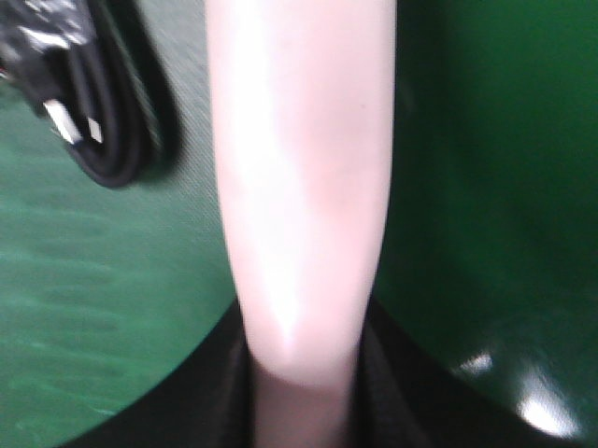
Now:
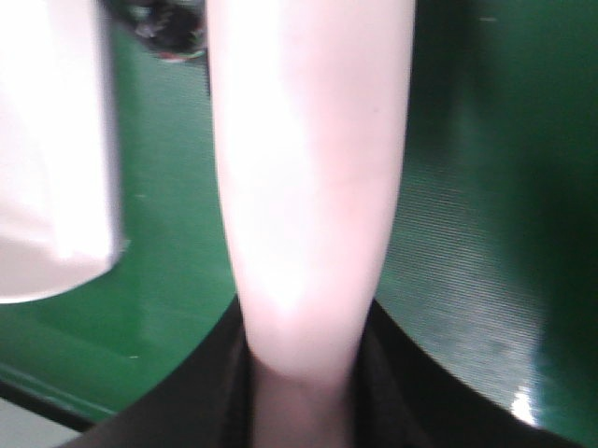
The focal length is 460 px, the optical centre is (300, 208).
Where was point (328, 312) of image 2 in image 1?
moved
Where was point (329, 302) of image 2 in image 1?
moved
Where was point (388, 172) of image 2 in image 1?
moved
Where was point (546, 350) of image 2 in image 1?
hidden
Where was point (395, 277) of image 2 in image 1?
[133, 273]
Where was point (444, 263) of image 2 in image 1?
[167, 248]
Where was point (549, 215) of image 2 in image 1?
hidden
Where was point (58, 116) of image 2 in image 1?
out of view
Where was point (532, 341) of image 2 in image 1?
hidden
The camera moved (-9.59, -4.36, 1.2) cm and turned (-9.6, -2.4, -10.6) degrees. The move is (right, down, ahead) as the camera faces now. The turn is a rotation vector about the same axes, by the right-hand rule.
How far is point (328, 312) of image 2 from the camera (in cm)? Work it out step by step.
In image 1: it moved, so can't triangulate
Estimated depth ≈ 8.9 cm
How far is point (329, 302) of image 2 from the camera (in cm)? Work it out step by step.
In image 1: it moved, so can't triangulate
Estimated depth ≈ 8.9 cm
